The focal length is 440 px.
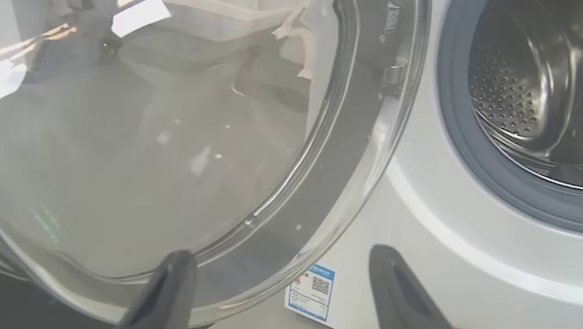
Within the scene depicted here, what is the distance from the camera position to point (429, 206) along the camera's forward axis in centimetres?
49.2

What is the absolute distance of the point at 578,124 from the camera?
25.26 inches

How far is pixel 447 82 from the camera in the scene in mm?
422

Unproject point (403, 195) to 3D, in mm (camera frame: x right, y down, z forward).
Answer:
(123, 34, 486)

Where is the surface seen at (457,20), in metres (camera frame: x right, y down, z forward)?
(0.146, -0.127, 0.394)

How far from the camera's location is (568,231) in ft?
1.449

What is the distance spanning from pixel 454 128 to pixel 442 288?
0.634 ft

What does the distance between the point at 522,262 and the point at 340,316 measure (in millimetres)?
250

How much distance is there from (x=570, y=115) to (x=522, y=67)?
100 mm

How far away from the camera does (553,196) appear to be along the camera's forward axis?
43.4 centimetres

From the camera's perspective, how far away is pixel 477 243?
0.487 m

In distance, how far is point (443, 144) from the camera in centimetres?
45.5

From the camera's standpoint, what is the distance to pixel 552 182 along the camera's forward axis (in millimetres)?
443

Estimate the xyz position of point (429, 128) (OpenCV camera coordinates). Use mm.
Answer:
(140, -37, 453)

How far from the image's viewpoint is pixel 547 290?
0.462m
